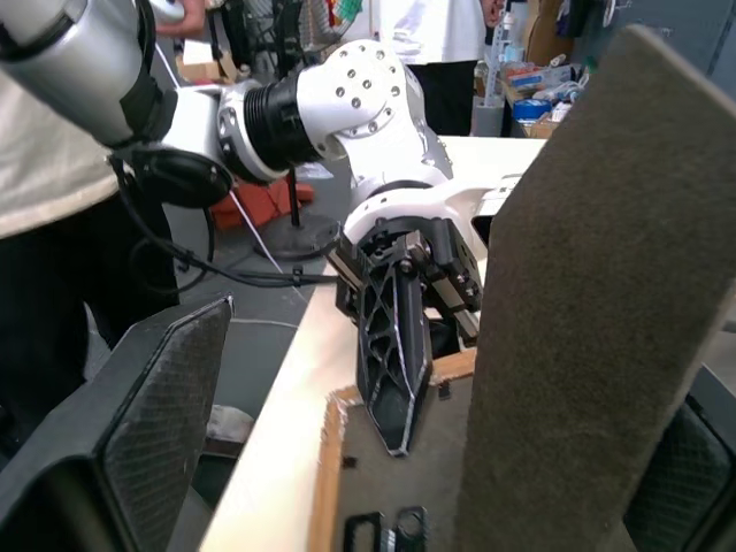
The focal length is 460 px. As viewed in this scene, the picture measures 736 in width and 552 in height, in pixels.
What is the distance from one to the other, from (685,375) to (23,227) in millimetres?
674

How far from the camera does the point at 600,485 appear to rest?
0.067 m

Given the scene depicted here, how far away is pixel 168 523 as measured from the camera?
2.72 inches

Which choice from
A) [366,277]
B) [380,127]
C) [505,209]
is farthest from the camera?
[380,127]

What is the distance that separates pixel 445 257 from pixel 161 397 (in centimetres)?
13.0

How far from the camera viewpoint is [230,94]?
0.936 ft

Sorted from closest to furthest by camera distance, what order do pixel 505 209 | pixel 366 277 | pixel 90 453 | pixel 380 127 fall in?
pixel 90 453 → pixel 505 209 → pixel 366 277 → pixel 380 127

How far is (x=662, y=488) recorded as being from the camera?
0.206 ft

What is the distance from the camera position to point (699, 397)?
0.061 m

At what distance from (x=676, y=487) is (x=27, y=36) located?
290 mm

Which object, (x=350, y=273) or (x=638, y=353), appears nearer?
(x=638, y=353)

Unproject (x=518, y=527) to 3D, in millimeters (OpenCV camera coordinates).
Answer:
(28, 46, 82)

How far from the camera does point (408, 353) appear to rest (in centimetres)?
14.9

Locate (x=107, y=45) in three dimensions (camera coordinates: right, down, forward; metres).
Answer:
(-0.134, -0.121, 0.236)

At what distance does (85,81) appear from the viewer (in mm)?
236

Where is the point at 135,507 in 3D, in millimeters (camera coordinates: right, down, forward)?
(-31, 31, 61)

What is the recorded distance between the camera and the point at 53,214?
56.5cm

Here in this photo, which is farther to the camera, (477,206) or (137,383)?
(477,206)

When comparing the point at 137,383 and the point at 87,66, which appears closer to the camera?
the point at 137,383

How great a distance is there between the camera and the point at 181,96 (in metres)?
0.285

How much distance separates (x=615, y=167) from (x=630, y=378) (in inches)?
1.10

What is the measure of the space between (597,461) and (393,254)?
0.123 m
